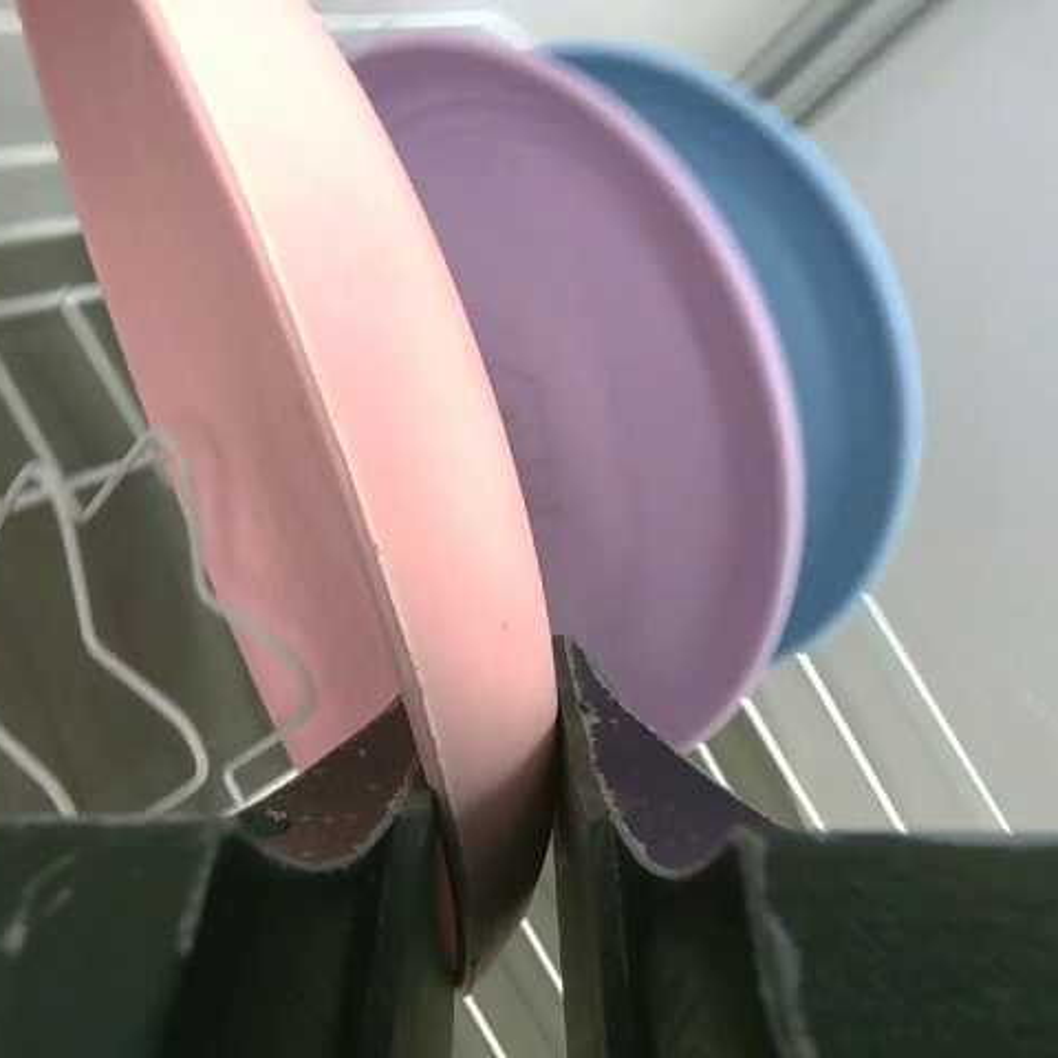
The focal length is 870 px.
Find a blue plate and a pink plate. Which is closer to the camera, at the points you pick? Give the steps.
Blue plate: at (801, 225), depth ≈ 20.9 cm
Pink plate: at (285, 303), depth ≈ 7.2 cm
Depths: 7.2 < 20.9
Answer: pink plate
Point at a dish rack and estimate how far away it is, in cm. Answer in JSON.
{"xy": [36, 660], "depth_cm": 24.1}
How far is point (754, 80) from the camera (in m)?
0.384
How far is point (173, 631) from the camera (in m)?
0.264
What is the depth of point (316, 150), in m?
0.078
